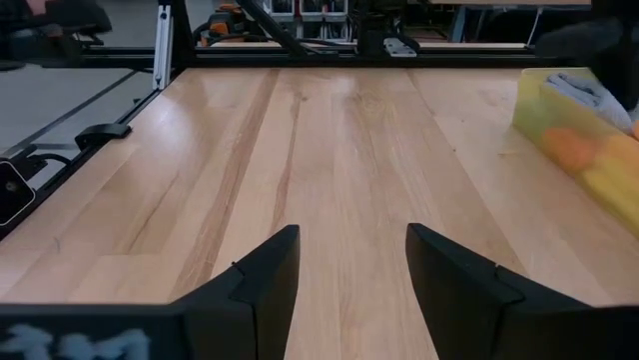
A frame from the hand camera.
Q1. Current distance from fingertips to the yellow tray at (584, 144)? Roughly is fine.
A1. 32 cm.

